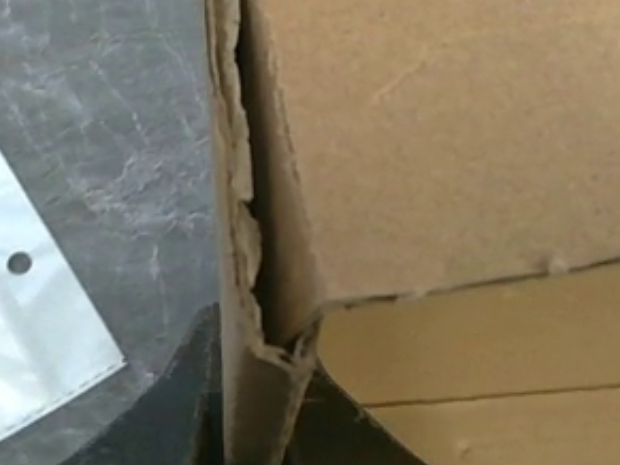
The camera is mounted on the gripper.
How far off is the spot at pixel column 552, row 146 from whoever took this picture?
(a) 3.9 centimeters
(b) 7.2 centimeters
b
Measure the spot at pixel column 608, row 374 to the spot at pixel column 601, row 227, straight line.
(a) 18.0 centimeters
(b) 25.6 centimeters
a
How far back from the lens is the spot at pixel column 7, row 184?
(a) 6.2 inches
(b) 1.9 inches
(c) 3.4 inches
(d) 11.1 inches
d
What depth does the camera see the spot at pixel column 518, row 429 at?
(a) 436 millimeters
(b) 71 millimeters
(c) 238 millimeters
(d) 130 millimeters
c
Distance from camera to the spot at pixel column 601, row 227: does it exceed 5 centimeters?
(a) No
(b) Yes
b
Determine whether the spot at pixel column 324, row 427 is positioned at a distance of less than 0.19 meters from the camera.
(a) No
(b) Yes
b
